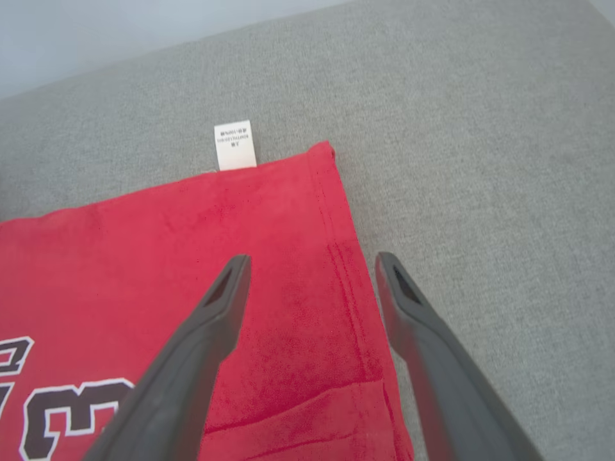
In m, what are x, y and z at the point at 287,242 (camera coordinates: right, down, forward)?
(-0.013, 0.008, 0.203)

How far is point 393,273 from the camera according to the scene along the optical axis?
96 mm

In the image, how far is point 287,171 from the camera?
22.3 cm

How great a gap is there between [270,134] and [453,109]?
140 millimetres

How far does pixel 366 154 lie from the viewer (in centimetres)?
22.7

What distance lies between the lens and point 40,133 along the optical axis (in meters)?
0.30

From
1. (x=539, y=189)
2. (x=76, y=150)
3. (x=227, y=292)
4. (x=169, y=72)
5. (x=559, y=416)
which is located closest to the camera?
(x=227, y=292)

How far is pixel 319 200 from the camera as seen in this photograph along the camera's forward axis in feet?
0.69

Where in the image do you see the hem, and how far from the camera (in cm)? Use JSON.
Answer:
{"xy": [335, 242], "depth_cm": 19.6}

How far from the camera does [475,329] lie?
16.9 cm

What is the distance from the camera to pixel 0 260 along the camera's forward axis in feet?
0.75

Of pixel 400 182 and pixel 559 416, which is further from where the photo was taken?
pixel 400 182

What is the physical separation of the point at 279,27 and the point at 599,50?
0.938 feet

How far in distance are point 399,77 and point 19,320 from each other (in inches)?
13.09

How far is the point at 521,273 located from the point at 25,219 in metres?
0.35

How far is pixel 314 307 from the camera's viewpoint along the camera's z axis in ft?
0.60

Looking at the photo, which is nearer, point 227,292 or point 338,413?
point 227,292

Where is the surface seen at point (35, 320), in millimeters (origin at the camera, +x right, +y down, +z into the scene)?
(-184, 61, 210)
